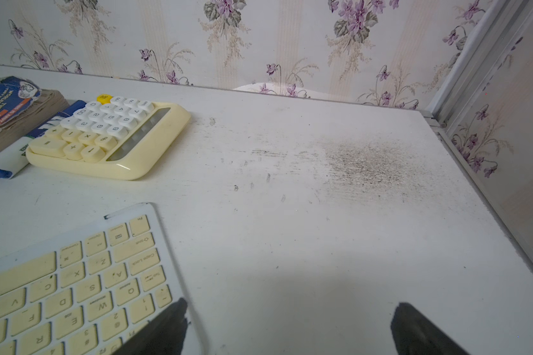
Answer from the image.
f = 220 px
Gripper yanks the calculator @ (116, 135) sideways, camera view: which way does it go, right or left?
right

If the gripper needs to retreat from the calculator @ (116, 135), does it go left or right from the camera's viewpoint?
right

